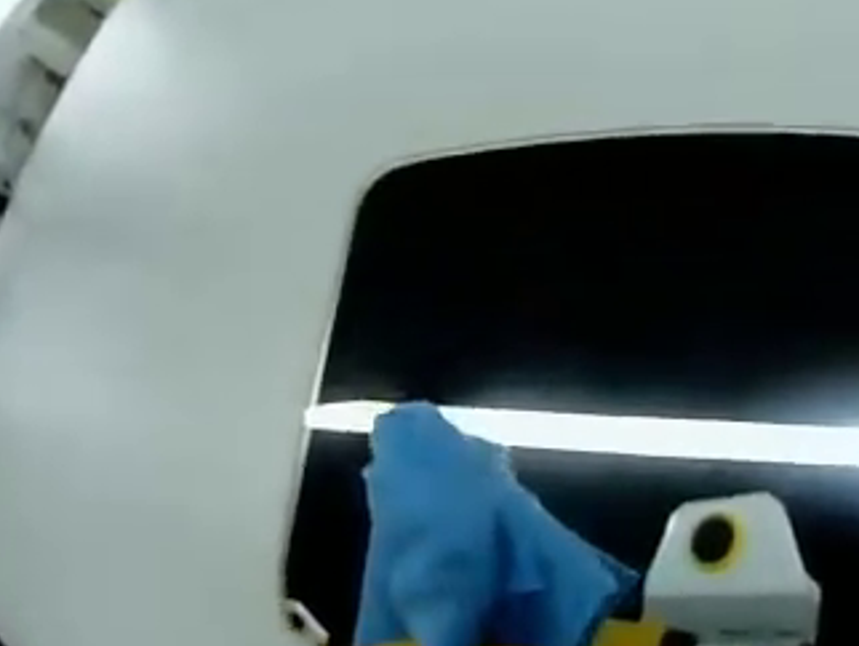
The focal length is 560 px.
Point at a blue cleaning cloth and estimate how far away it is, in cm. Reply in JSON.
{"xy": [476, 569], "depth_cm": 10.4}
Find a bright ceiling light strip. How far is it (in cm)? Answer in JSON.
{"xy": [524, 428], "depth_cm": 13.8}
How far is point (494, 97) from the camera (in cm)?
17.6
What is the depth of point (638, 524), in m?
0.118
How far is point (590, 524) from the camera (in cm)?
12.4
